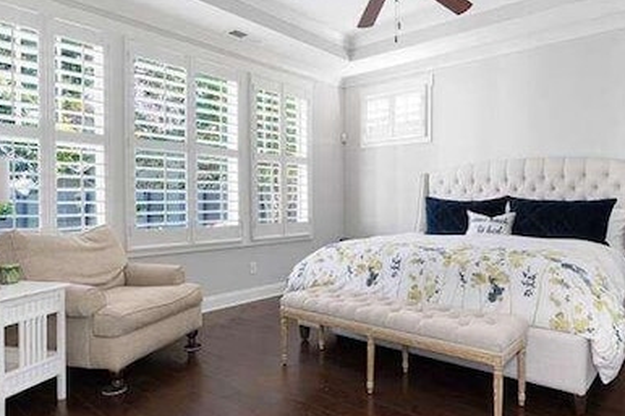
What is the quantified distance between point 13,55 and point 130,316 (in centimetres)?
215

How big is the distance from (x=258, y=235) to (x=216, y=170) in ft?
2.97

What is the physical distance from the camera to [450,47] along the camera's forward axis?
528 cm

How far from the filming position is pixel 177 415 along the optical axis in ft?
8.73

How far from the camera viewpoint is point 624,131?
4.28 metres

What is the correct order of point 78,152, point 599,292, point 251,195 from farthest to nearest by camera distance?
point 251,195 > point 78,152 > point 599,292

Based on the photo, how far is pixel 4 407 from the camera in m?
2.56

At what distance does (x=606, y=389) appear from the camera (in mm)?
2803

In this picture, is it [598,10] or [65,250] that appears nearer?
[65,250]

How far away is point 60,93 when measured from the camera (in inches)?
154

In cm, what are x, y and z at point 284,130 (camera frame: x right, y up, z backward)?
(-33, 93, -579)

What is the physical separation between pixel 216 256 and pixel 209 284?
11.4 inches

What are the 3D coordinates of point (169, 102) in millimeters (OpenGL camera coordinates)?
(-1353, 1004, -4670)

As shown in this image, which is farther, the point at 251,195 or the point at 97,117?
the point at 251,195

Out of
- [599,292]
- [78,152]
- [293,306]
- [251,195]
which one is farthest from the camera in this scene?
[251,195]

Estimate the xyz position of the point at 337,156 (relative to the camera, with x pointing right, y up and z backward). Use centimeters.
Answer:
(36, 71, -660)

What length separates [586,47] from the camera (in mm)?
4490

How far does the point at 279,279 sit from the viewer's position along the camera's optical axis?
579 centimetres

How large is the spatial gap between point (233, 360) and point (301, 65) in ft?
12.2

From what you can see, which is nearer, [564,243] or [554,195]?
[564,243]

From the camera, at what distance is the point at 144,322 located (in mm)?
3145

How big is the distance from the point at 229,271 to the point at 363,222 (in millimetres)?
2078

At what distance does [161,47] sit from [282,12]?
1290 millimetres
